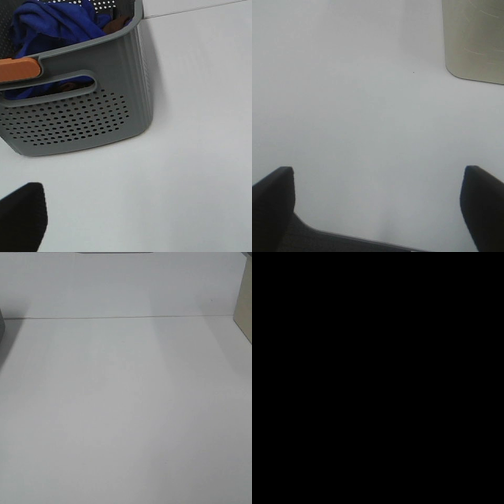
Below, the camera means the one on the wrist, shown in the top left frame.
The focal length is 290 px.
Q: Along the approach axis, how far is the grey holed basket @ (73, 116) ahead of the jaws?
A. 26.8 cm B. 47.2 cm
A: A.
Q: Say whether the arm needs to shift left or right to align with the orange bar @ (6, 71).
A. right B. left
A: B.
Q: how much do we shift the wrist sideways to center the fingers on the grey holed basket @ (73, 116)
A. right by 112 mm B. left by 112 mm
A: B.
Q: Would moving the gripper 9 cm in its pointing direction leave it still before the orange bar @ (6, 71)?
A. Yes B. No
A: A.
